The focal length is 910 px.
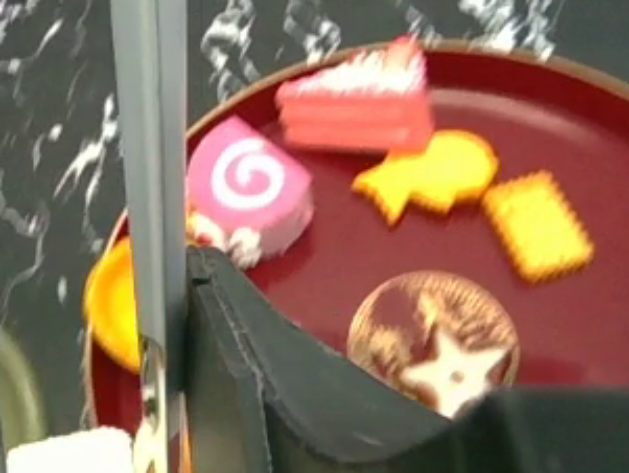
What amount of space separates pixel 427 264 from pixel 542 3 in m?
0.171

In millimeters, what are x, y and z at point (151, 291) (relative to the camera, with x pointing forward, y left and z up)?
(115, 21, -7)

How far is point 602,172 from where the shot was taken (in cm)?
46.1

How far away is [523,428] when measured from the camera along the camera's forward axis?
3.7 cm

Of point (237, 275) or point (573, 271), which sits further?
point (573, 271)

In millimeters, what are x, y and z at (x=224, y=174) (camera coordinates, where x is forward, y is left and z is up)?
(426, 43, 29)

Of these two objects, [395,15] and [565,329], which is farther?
[395,15]

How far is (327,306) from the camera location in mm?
432

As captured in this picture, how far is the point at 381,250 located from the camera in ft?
1.458

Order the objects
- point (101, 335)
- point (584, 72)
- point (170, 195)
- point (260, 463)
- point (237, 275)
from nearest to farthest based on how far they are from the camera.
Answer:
point (260, 463) → point (170, 195) → point (237, 275) → point (101, 335) → point (584, 72)

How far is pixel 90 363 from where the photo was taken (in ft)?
1.316

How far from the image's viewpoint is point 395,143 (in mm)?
444

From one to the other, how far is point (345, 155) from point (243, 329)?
1.201 feet

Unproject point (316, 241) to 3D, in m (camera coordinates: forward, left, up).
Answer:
(0.446, 0.001, -0.002)

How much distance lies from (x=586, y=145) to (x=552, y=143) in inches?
0.58

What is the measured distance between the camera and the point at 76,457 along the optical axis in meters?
0.123

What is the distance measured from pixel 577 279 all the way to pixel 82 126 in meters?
0.257

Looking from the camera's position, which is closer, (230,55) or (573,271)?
(573,271)

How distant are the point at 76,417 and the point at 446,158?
210 mm

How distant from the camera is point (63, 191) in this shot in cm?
46.8

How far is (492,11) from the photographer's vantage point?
51.1 cm

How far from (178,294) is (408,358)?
31.2cm

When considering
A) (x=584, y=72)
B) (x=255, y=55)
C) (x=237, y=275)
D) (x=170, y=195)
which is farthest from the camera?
(x=255, y=55)
